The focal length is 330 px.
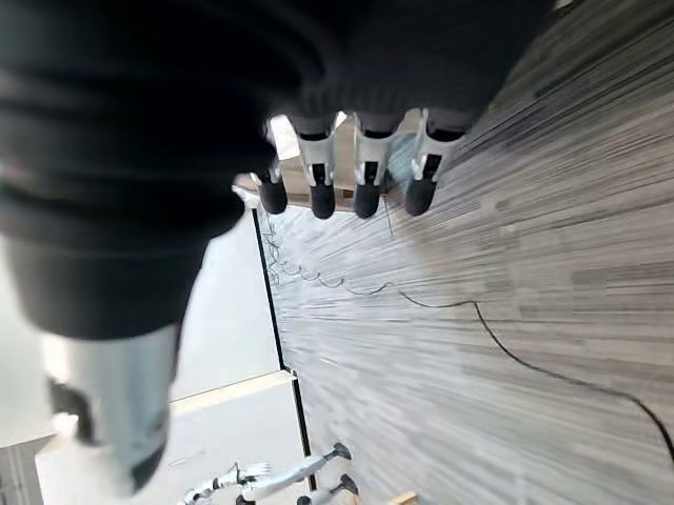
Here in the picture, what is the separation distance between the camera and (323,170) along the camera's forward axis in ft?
0.602

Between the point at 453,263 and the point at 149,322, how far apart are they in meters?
0.855

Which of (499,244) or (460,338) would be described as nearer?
(499,244)

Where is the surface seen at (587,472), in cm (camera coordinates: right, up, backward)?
(52.1, -40.1, -64.8)

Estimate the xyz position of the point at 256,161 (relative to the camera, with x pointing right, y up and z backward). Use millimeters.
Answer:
(-14, 24, -73)

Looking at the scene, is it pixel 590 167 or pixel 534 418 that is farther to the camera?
pixel 534 418

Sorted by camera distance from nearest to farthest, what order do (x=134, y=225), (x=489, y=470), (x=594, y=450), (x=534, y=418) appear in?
(x=134, y=225) → (x=594, y=450) → (x=534, y=418) → (x=489, y=470)

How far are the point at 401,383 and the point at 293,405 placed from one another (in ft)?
4.613

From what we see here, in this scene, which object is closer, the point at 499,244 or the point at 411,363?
the point at 499,244

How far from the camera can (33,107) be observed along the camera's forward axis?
5.6 centimetres

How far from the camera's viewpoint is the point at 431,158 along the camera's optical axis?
0.151 metres

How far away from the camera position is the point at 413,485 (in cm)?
121.8

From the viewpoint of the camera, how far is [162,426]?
133mm

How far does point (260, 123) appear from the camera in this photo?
0.069m

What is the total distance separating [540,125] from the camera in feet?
1.999

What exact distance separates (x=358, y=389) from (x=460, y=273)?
857 mm

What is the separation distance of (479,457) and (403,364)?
1.068 ft

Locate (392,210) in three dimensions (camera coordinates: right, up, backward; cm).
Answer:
(21.7, 18.0, -102.0)

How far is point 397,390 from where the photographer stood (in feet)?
3.892

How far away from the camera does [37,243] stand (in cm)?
6.3

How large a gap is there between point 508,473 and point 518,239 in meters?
0.582

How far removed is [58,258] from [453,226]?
857 mm

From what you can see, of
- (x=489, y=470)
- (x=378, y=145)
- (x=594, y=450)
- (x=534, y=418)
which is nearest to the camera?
(x=378, y=145)
